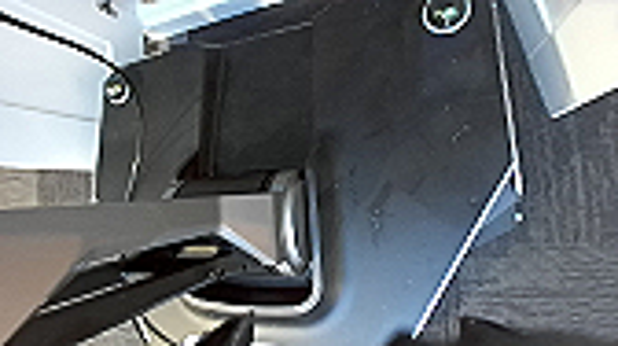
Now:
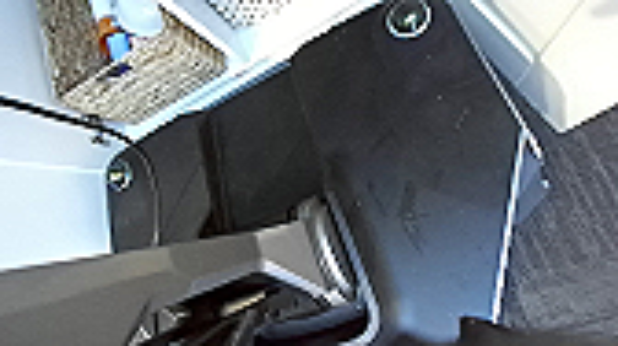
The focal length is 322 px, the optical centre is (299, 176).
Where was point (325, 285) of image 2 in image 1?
[277, 255]
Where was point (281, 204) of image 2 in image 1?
[265, 163]
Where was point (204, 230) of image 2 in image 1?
[186, 167]
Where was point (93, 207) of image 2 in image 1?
[89, 111]
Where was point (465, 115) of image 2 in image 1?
[463, 132]
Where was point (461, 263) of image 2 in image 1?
[410, 269]
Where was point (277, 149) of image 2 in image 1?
[277, 108]
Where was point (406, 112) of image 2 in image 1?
[410, 111]
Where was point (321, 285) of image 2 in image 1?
[273, 256]
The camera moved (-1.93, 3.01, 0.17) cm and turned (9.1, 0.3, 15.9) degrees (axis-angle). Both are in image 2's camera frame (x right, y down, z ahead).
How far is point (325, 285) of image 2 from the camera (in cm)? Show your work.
Match in image 1: (277, 255)
Lens distortion: small
Corrected for the turn = (277, 255) rotated by (-9.1, -0.3, -15.9) degrees = (305, 315)
Shift in y = 315 - 285 = 30 px
Pixels from centre = 315 - 176 = 139 px
Depth = (focal length · move down - pixels from centre · move ahead) / shift = (322 · 3.01 - 139 · 0.17) / 30 = (969.22 - 23.63) / 30 = 945.59 / 30 = 31.5 cm
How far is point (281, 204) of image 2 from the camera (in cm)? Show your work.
Match in image 1: (265, 163)
Lens distortion: small
Corrected for the turn = (265, 163) rotated by (-9.1, -0.3, -15.9) degrees = (268, 224)
Shift in y = 224 - 204 = 20 px
Pixels from centre = 224 - 176 = 48 px
Depth = (focal length · move down - pixels from centre · move ahead) / shift = (322 · 3.01 - 48 · 0.17) / 20 = (969.22 - 8.16) / 20 = 961.06 / 20 = 48.1 cm
